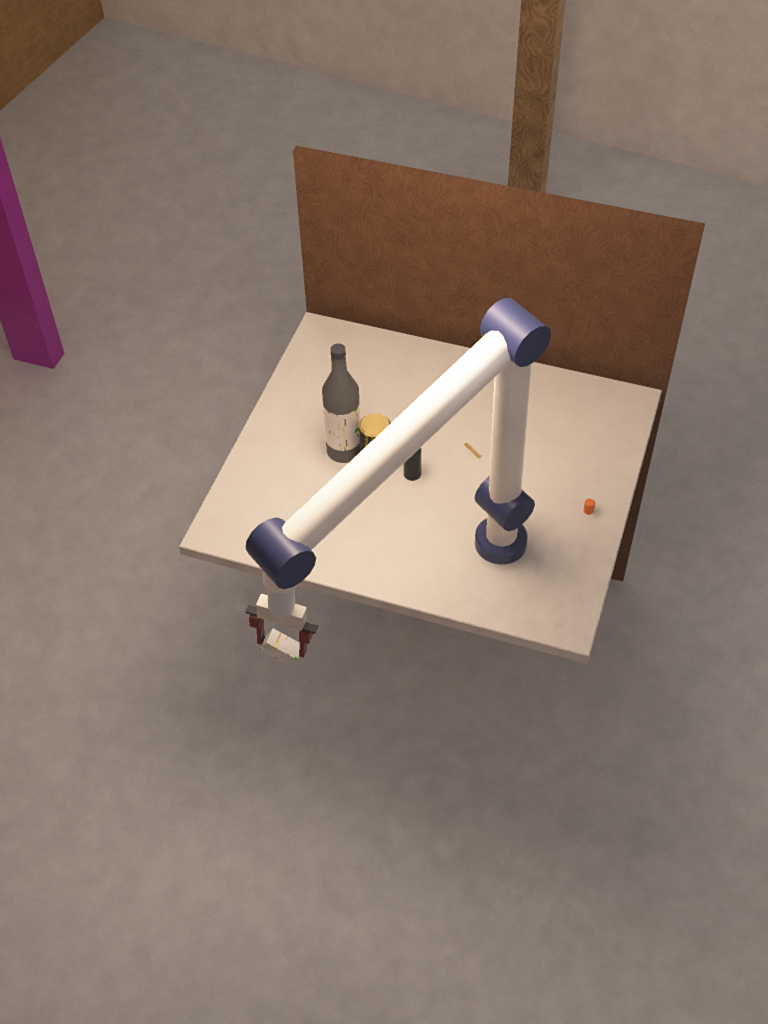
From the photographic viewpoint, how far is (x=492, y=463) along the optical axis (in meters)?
2.331

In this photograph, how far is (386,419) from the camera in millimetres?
2604

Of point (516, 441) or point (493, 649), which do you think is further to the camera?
point (493, 649)

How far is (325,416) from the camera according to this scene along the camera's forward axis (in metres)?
2.606

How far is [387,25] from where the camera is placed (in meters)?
4.689

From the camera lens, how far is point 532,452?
2.703 metres

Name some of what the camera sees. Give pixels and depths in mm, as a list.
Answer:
- cylinder [413,466]: 2622 mm
- box [281,647]: 2236 mm

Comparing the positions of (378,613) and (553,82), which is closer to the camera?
(378,613)

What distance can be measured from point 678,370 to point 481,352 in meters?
2.030

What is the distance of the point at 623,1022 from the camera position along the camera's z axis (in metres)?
2.707

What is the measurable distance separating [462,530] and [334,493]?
1.983ft

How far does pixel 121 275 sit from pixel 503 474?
2329 mm

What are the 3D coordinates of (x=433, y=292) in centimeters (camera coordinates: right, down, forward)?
(11.2, -49.6, 284.8)

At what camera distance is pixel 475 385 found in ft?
6.726

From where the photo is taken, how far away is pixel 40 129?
4.773 m

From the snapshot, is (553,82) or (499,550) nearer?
(499,550)

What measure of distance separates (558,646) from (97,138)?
319.2 centimetres

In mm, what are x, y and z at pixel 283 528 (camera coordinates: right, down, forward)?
(-162, 27, 2029)
